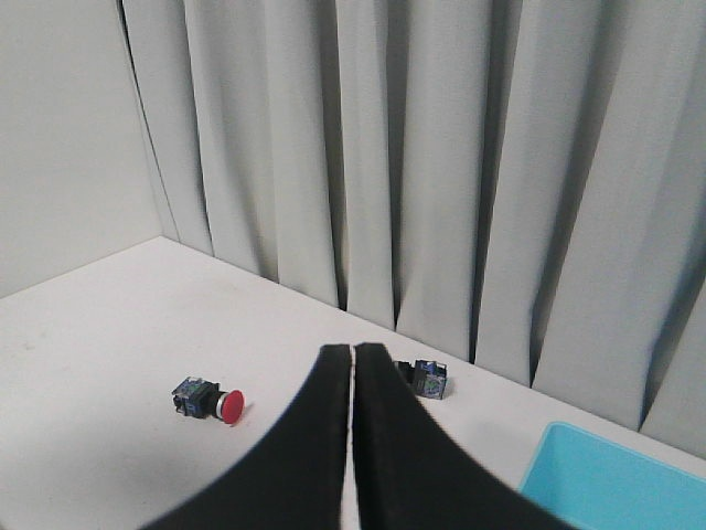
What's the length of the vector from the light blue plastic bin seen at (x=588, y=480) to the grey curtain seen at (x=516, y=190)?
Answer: roughly 28.6 cm
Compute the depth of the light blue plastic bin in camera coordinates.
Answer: Close to 50.5 cm.
